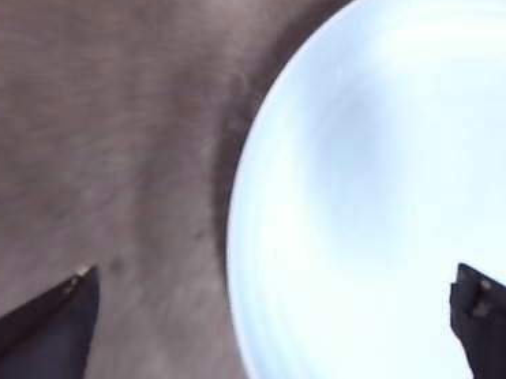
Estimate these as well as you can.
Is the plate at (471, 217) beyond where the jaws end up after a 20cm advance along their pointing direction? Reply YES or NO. NO.
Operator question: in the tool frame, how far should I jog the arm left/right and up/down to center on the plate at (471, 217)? Right: 7.3cm, then down: 3.0cm.
